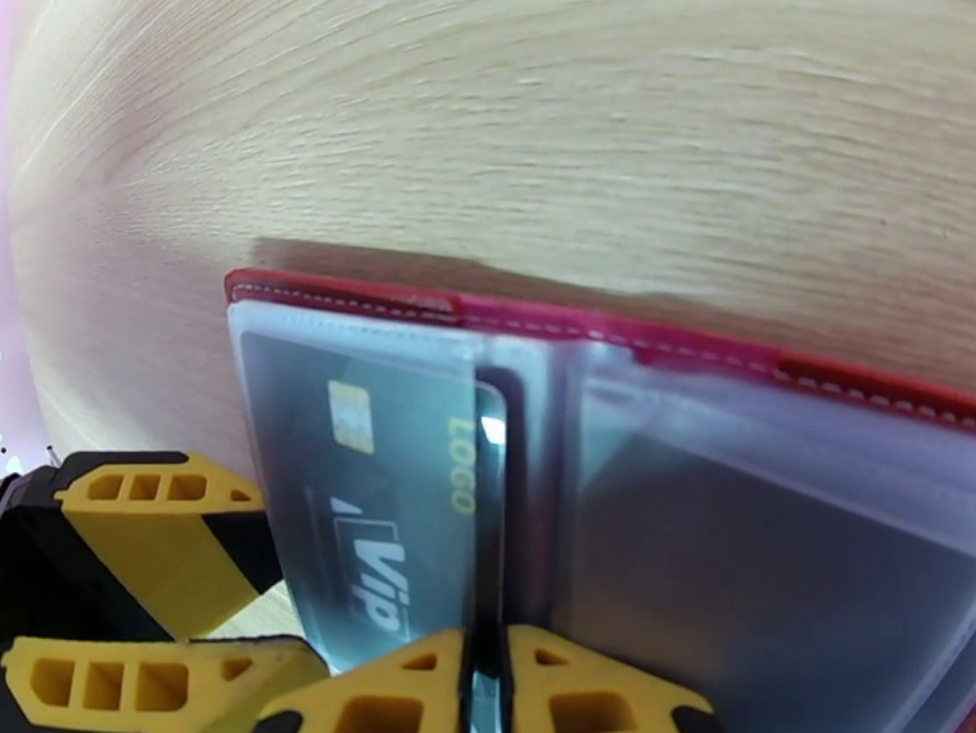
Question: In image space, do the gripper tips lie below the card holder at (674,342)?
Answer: yes

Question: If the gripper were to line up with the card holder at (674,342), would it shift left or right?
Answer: right

